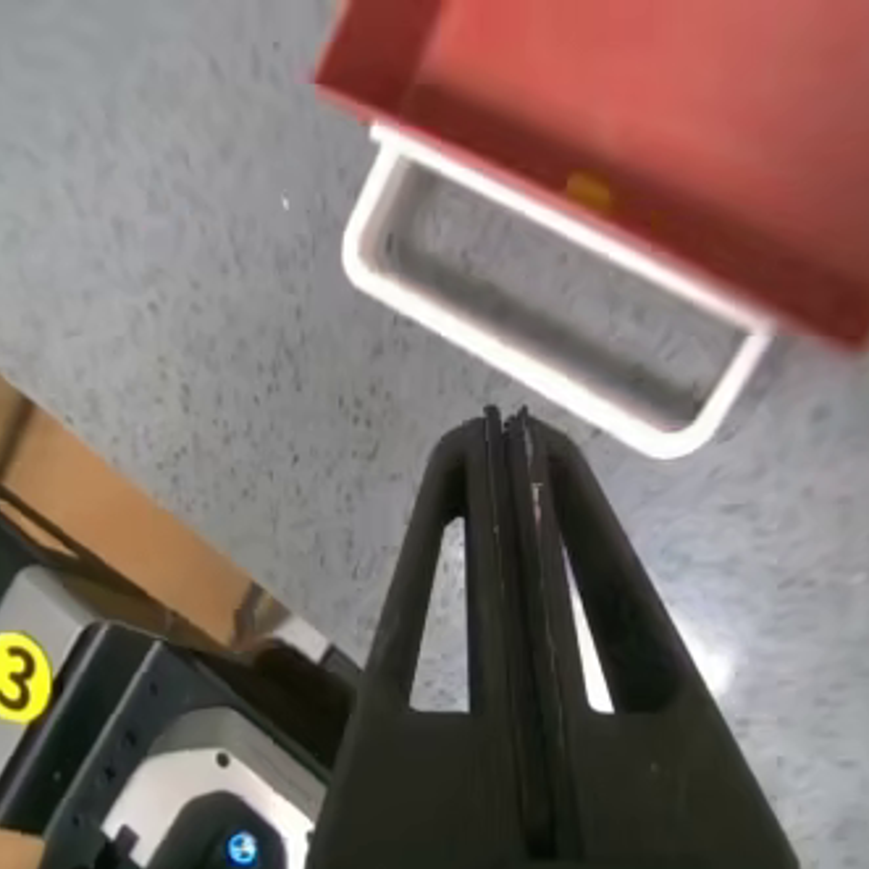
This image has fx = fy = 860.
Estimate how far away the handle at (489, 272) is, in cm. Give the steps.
Real size ~ 14.9 cm
Endpoints: (356, 205), (735, 398)
Size in the image = sqrt((735 - 356)**2 + (398 - 205)**2) = 425 px
Distance = focal length * real size / size in the image = 860 * 14.9 / 425 = 30.2 cm
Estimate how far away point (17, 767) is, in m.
0.466
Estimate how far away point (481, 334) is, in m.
0.295
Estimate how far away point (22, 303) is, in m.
0.419
